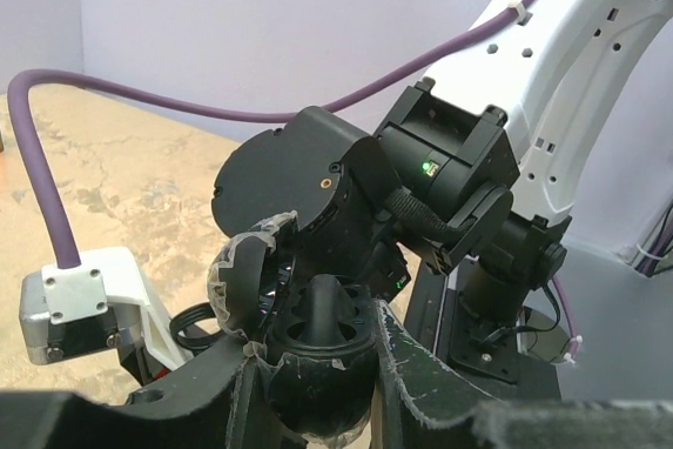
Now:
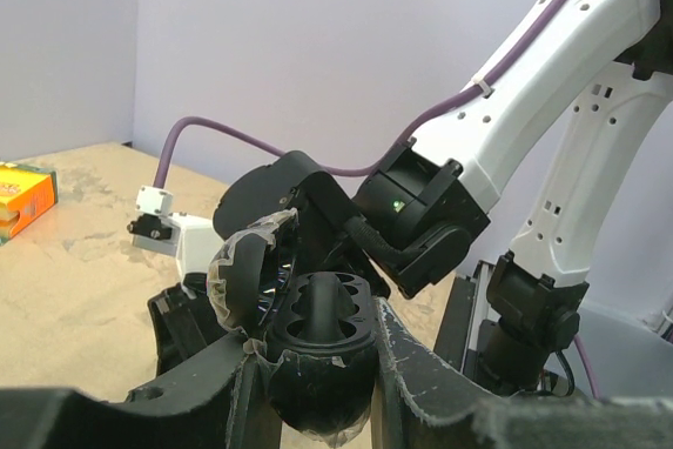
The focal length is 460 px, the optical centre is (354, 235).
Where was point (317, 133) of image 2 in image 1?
[285, 67]
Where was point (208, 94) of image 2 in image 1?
[164, 26]
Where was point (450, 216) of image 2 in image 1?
moved
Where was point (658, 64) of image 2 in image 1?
moved
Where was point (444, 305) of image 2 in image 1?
hidden
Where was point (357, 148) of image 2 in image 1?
[328, 83]
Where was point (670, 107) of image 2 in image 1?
[655, 32]
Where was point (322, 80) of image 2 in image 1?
[288, 8]
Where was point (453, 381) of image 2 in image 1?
on the gripper
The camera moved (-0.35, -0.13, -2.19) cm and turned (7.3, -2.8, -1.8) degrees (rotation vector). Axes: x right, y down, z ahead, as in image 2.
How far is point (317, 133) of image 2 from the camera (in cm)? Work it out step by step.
Same point in image 1: (285, 67)
Lens distortion: small
Corrected for the turn = (285, 67) rotated by (-7.3, 2.8, 1.8) degrees = (314, 130)
Parallax in x = 314 - 317 = -3 px, too small to triangulate
Depth ≈ 80.2 cm
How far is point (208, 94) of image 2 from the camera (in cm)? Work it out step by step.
Same point in image 1: (164, 26)
Lens distortion: small
Corrected for the turn = (164, 26) rotated by (-7.3, 2.8, 1.8) degrees = (203, 91)
Parallax in x = 203 - 208 = -5 px, too small to triangulate
Depth ≈ 84.8 cm
